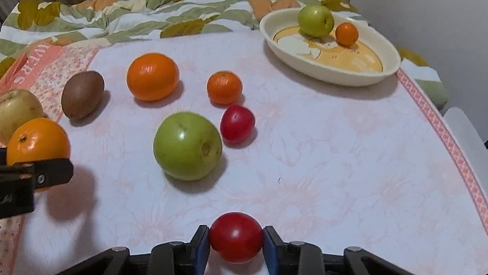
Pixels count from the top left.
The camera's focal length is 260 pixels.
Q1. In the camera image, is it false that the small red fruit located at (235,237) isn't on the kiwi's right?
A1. Yes.

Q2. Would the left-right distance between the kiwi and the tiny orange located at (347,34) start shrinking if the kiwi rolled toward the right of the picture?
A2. Yes.

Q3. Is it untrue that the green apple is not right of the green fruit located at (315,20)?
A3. No.

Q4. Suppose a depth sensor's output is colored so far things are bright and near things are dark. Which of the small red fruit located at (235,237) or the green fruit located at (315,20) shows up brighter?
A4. The green fruit.

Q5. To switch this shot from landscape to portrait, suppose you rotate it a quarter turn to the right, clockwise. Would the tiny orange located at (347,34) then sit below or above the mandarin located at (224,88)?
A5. Below.

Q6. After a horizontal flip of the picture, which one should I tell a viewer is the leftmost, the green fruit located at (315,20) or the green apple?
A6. The green fruit.

